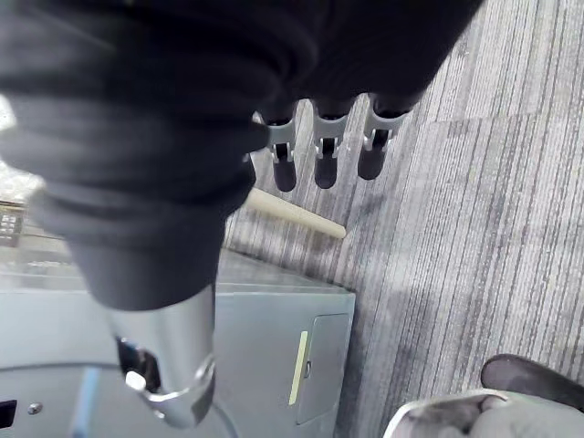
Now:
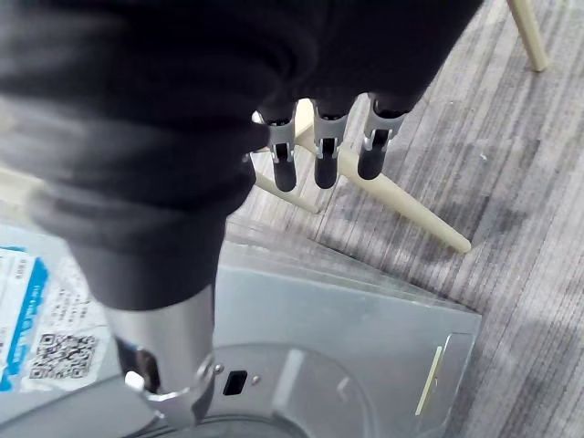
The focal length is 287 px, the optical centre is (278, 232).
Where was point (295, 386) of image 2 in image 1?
[101, 405]
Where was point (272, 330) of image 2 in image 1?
[47, 350]
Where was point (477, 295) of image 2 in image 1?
[355, 275]
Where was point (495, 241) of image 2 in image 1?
[363, 224]
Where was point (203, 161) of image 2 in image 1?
on the gripper
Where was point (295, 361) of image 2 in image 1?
[94, 378]
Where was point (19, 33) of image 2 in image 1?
on the gripper
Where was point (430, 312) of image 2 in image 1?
[282, 300]
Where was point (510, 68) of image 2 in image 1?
hidden
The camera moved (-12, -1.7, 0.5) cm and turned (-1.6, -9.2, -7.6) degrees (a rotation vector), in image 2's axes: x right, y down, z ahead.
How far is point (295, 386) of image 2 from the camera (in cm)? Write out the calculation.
Match in image 1: (101, 405)
Lens distortion: small
Without the rotation = (101, 405) rotated by (1.6, 9.2, 7.6) degrees = (143, 361)
Shift in x = 143 - 295 = -152 px
Pixels from centre = 143 - 278 = -135 px
Depth = (focal length * move right - pixels from centre * move ahead) / shift = (287 * (-12) - (-135) * 0.5) / (-152) = (-3444 - (-67.5)) / (-152) = -3376.5 / (-152) = 22.2 cm
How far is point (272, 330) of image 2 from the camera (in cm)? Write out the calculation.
Match in image 1: (47, 350)
Lens distortion: small
Without the rotation = (47, 350) rotated by (1.6, 9.2, 7.6) degrees = (105, 304)
Shift in x = 105 - 272 = -167 px
Pixels from centre = 105 - 278 = -173 px
Depth = (focal length * move right - pixels from centre * move ahead) / shift = (287 * (-12) - (-173) * 0.5) / (-167) = (-3444 - (-86.5)) / (-167) = -3357.5 / (-167) = 20.1 cm
